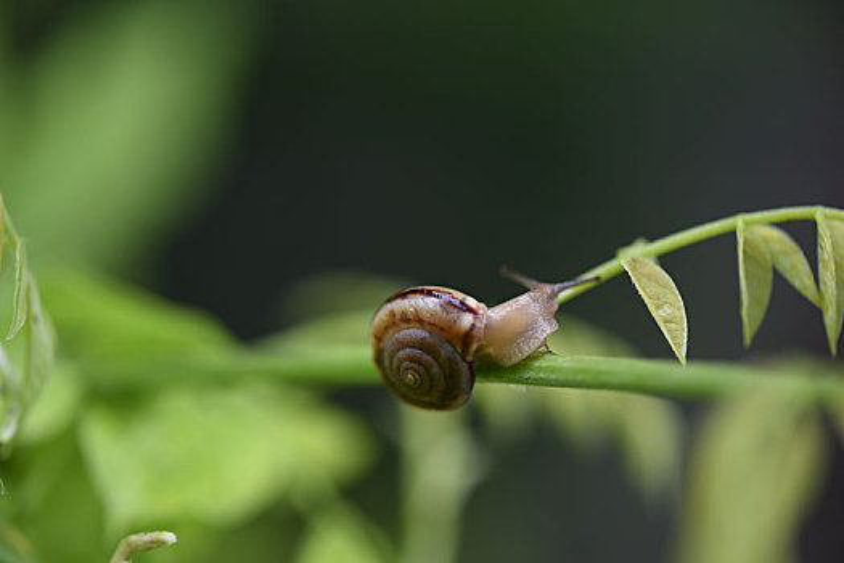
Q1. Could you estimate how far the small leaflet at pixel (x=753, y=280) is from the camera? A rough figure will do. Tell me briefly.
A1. About 167 mm.

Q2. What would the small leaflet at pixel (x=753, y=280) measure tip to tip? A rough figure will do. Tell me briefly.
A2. Maybe 15 mm.

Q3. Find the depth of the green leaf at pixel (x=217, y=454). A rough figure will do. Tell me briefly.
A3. The depth is 219 mm.

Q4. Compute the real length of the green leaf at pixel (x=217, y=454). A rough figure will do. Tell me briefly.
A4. It's about 43 mm long.

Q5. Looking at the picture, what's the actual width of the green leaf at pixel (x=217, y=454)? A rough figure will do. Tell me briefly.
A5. Somewhere near 21 mm.

